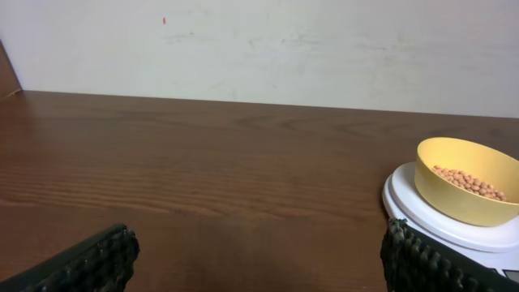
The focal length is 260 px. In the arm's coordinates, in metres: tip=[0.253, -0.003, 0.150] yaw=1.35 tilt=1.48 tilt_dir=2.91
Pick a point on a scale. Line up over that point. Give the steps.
Scale: pixel (487, 244)
Where the gripper would land: below the picture
Error right in the picture: about 0.233 m
Error up in the picture: about 0.107 m
Picture right, in the arm's axes = (cos(yaw), sin(yaw)) = (cos(1.35), sin(1.35)) = (0.219, 0.976)
Picture up, in the arm's axes = (-sin(yaw), cos(yaw)) = (-0.976, 0.219)
Move = error right * picture right + error up * picture up = 0.233 * (0.219, 0.976) + 0.107 * (-0.976, 0.219) = (-0.053, 0.251) m
Goal = tip + move = (0.253, -0.003) + (-0.053, 0.251) = (0.200, 0.248) m
Length of the move = sqrt((-0.053)^2 + 0.251^2) = 0.257 m
Already lined up (within 0.02 m)? 0.257 >= 0.02, so no
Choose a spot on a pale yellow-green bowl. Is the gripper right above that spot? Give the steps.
Pale yellow-green bowl: pixel (458, 154)
Where the gripper would land: below the picture
Error right in the picture: about 0.257 m
Error up in the picture: about 0.216 m
Picture right, in the arm's axes = (cos(yaw), sin(yaw)) = (cos(1.35), sin(1.35)) = (0.219, 0.976)
Picture up, in the arm's axes = (-sin(yaw), cos(yaw)) = (-0.976, 0.219)
Move = error right * picture right + error up * picture up = 0.257 * (0.219, 0.976) + 0.216 * (-0.976, 0.219) = (-0.155, 0.298) m
Goal = tip + move = (0.253, -0.003) + (-0.155, 0.298) = (0.098, 0.295) m
Length of the move = sqrt((-0.155)^2 + 0.298^2) = 0.336 m
Lined up (within 0.02 m)? 0.336 >= 0.02, so no
